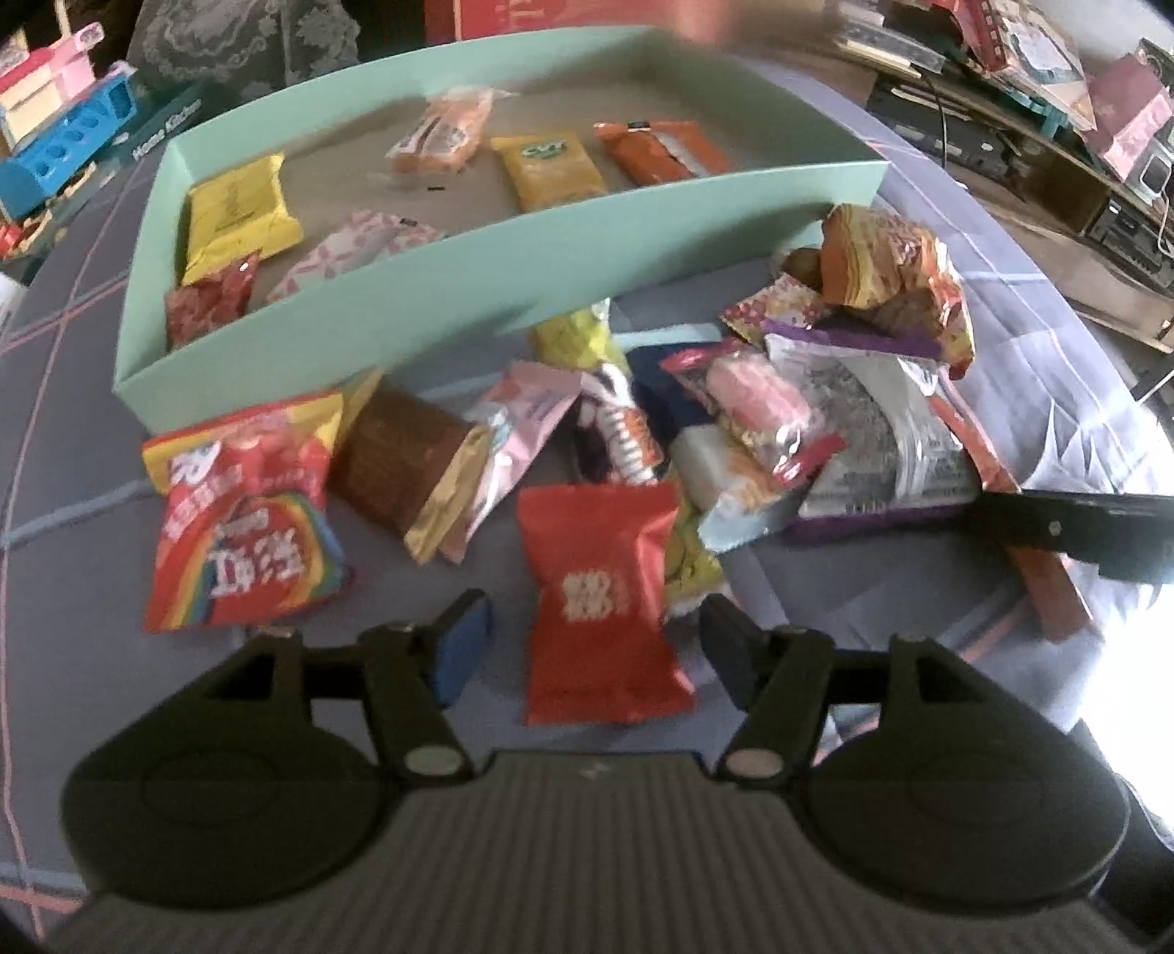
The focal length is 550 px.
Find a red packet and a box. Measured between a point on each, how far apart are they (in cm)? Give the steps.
Red packet: at (601, 654), depth: about 14.8 cm
Box: at (503, 269), depth: about 19.2 cm
Difference in the image plane: about 13.2 cm
Depth difference = 19.2 - 14.8 = 4.4 cm
Total distance = sqrt(difference in the image plane^2 + depth difference^2) = sqrt(13.2^2 + 4.4^2) = 13.9 cm
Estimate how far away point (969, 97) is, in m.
0.567
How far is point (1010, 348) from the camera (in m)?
0.253
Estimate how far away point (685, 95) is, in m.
0.349
